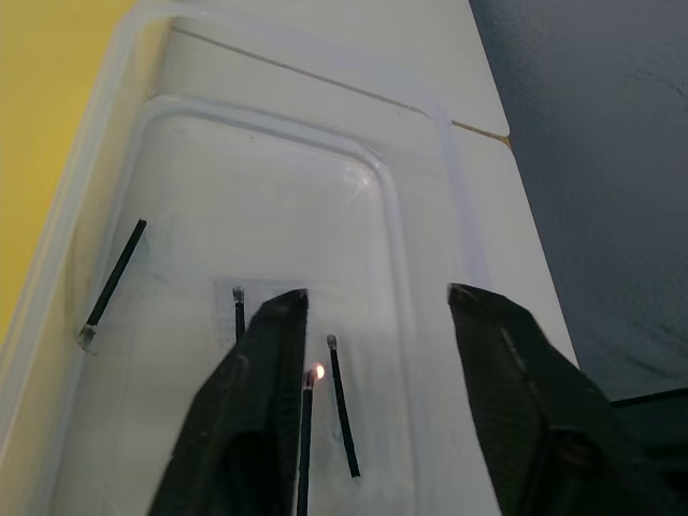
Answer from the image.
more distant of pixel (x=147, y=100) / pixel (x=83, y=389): pixel (x=147, y=100)
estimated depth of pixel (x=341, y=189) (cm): 22.3
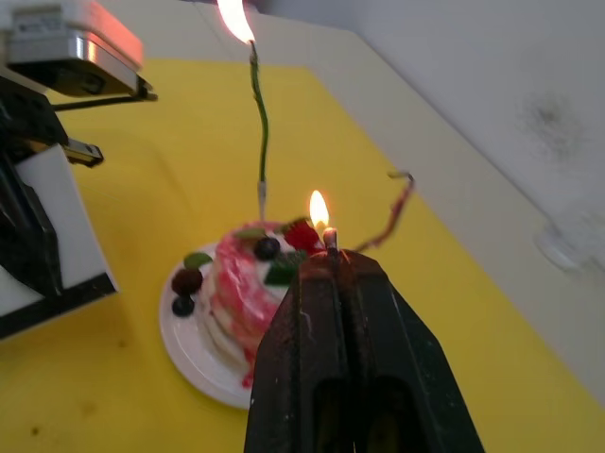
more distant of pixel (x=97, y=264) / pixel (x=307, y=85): pixel (x=307, y=85)
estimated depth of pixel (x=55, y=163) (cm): 16.9
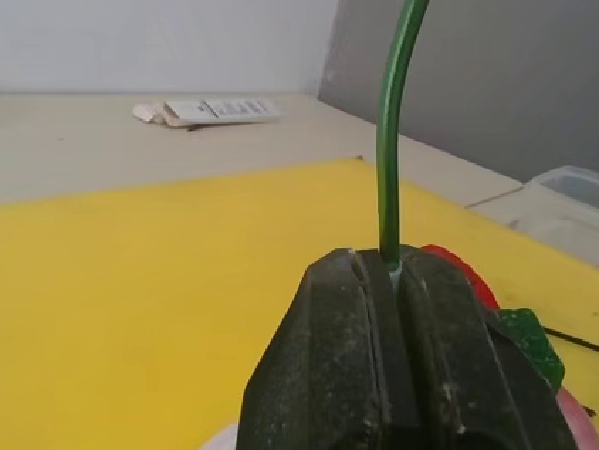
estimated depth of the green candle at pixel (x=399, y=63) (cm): 8.1
